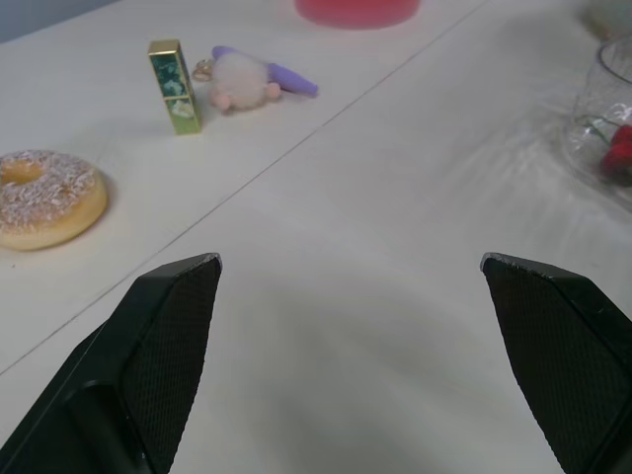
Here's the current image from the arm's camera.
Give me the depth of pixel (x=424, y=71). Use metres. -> 0.397
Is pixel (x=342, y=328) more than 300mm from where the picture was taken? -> no
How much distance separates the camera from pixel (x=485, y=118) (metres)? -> 0.344
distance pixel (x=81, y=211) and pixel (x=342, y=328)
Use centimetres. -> 18.9
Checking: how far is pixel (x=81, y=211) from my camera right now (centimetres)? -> 25.7
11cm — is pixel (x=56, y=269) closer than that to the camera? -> no
